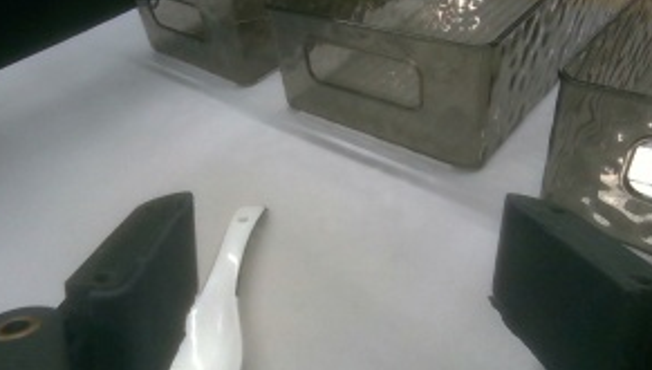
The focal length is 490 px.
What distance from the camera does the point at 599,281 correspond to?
0.241 ft

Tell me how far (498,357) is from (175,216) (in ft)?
0.530

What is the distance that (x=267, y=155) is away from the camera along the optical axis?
32.0 cm

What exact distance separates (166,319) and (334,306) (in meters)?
0.154

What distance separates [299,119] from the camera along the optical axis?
0.347 meters

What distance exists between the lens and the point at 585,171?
218 mm

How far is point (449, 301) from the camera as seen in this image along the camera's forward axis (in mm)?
221

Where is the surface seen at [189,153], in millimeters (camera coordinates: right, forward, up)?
(-95, 334, 22)

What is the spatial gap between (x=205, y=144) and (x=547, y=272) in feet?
0.938

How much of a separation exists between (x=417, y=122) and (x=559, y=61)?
111mm

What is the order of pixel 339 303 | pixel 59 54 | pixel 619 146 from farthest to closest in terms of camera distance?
1. pixel 59 54
2. pixel 339 303
3. pixel 619 146

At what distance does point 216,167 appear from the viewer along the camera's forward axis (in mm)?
319

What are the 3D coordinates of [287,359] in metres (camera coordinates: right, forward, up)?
(-0.017, 0.209, -0.076)

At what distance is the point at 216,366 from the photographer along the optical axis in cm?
20.8

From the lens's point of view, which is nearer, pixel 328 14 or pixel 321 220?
pixel 321 220

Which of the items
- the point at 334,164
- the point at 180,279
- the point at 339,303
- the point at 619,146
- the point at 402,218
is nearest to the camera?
the point at 180,279

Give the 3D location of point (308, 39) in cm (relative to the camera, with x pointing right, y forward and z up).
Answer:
(-1.1, 30.0, 8.9)

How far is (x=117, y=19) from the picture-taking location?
1.806 feet

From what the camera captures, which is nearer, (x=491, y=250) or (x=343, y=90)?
(x=491, y=250)

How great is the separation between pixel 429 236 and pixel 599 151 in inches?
3.35

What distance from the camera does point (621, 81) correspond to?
0.277 meters

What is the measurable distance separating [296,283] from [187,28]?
260 millimetres

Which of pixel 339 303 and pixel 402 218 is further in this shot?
pixel 402 218
